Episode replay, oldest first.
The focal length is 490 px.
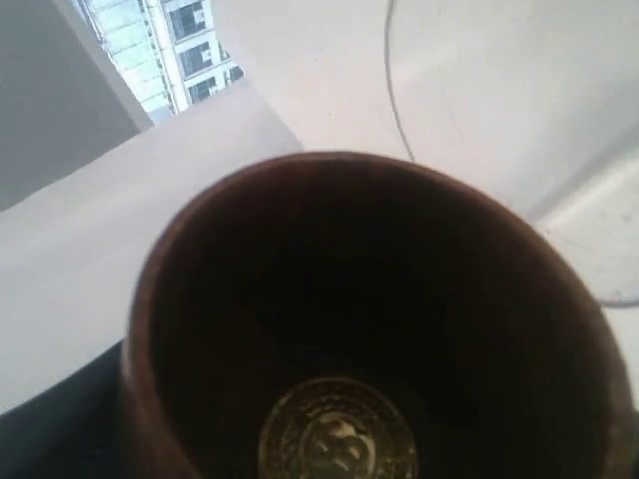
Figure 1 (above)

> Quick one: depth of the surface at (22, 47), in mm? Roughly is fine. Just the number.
1012
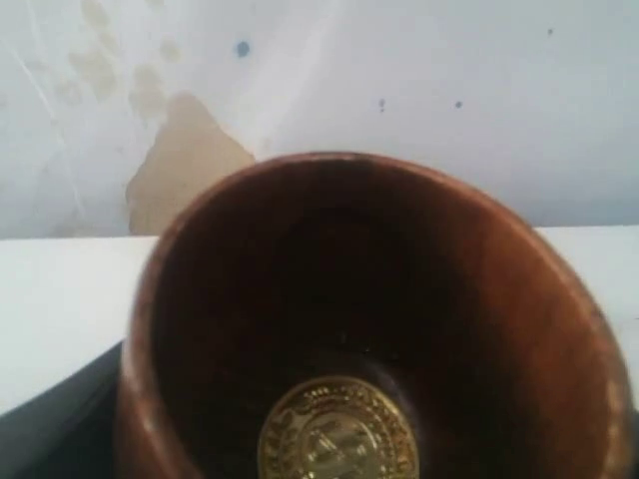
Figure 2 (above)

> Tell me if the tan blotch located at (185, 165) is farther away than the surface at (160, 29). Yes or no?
Yes
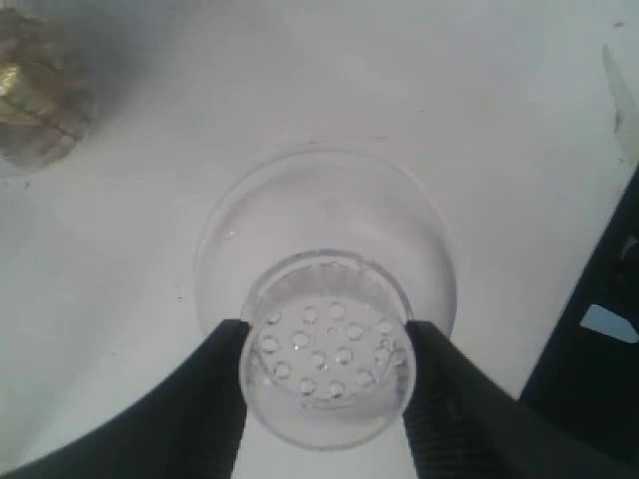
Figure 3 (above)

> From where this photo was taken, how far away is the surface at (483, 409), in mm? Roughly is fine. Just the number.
80
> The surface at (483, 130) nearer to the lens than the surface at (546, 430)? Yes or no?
No
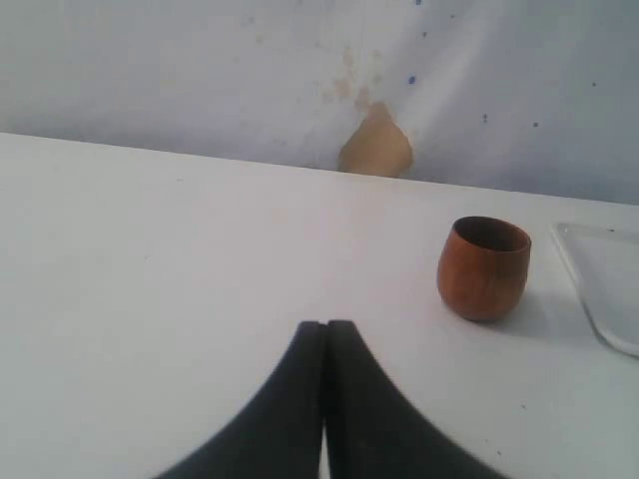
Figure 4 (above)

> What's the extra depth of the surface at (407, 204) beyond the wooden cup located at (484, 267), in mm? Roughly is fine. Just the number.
222
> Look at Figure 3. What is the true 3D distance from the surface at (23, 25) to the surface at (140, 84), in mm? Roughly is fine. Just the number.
66
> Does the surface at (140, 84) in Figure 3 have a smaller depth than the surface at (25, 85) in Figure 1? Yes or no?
Yes
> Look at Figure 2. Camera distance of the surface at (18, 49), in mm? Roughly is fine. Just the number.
313
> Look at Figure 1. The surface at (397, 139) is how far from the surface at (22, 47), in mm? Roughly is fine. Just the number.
937
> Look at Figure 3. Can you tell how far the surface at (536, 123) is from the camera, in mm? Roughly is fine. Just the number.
288
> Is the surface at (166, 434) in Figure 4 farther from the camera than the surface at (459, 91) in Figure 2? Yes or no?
No
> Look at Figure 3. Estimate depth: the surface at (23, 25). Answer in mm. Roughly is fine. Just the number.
204
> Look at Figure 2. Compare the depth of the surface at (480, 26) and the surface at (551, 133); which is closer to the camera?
surface at (480, 26)
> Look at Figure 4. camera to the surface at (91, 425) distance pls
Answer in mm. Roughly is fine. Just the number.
267
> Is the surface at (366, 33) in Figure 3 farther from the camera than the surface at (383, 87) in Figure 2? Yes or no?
No
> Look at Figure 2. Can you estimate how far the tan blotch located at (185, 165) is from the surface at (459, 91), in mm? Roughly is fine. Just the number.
216
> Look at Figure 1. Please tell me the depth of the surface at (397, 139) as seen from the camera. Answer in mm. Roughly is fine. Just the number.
422
